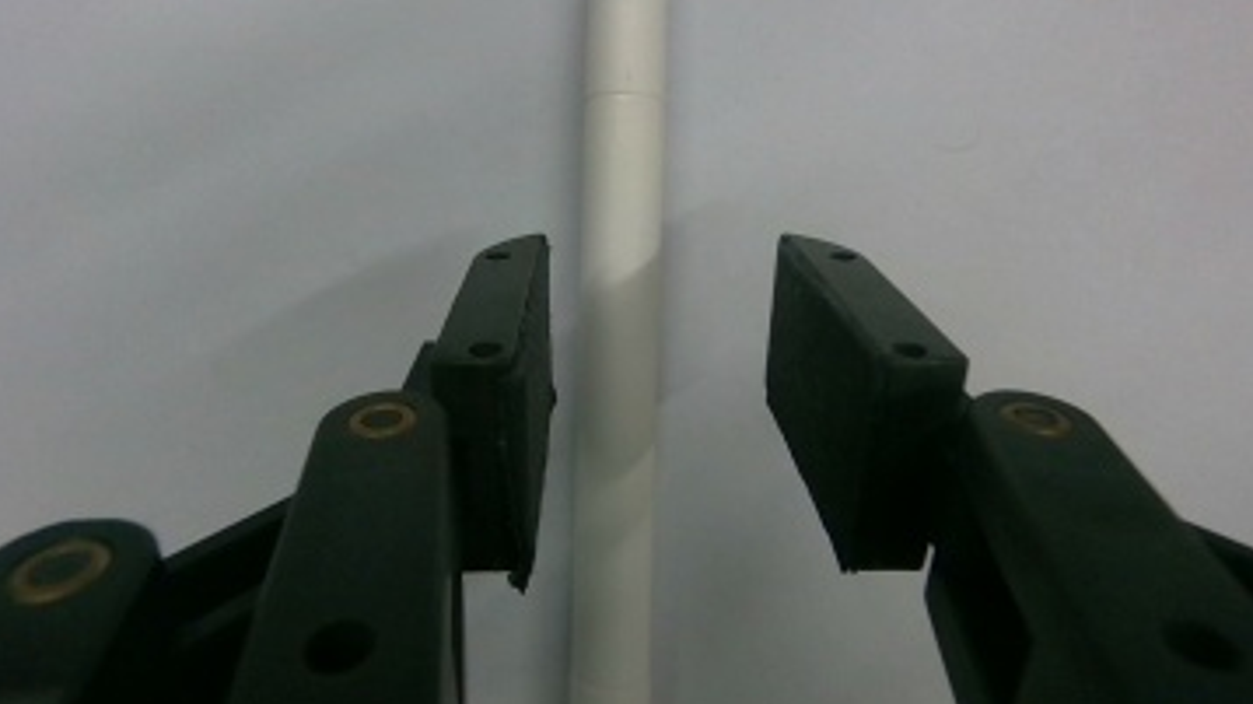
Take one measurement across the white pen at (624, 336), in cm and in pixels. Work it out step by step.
Actual span: about 1.3 cm
Edges: (583, 335), (660, 337)
Span in pixels = sqrt((660 - 583)^2 + (337 - 335)^2) = 77 px
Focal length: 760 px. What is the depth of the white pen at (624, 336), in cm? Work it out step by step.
Depth = focal length * actual span / span in pixels = 760 * 1.3 / 77 = 12.8 cm
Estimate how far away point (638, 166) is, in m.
0.12
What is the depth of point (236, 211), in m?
0.13
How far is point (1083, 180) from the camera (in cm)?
13.4
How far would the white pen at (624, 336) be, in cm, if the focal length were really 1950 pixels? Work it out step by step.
Depth = focal length * actual span / span in pixels = 1950 * 1.3 / 77 = 32.9 cm
